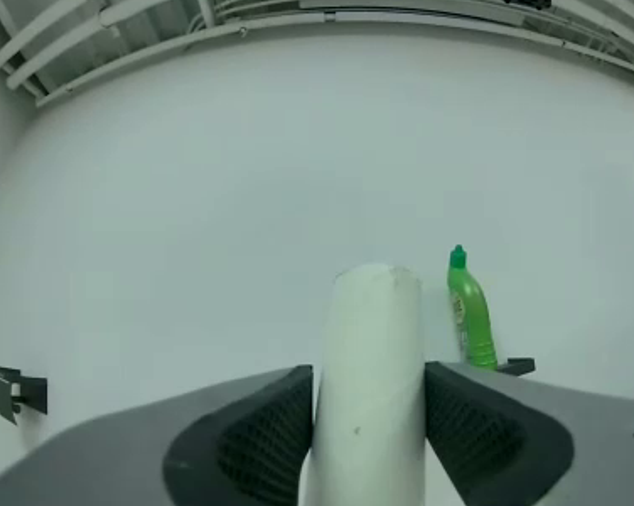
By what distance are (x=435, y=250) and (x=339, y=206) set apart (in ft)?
0.79

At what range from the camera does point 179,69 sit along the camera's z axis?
1.00m

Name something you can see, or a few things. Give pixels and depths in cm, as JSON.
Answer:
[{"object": "tube", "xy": [370, 402], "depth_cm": 9.8}, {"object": "bottle", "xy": [466, 312], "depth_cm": 38.0}]

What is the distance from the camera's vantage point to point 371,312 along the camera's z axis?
0.11 metres

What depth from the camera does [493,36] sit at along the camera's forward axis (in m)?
0.90

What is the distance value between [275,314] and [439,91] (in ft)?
2.85

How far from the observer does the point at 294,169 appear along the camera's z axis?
2.119 feet

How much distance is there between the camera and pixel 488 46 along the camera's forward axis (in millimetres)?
852

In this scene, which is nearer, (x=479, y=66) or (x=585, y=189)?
(x=585, y=189)

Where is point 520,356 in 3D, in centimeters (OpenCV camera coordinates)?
(40.1, 22.0, 39.4)

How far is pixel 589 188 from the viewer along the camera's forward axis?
0.50 meters

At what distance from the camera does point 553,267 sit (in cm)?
44.2

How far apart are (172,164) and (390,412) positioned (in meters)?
0.85

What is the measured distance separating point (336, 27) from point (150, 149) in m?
1.01

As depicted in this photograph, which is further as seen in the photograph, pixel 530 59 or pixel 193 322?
pixel 530 59

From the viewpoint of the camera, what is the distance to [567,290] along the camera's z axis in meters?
0.41

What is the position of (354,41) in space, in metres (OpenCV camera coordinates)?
(0.132, -0.943, 0.918)

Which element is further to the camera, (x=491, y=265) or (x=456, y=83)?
(x=456, y=83)
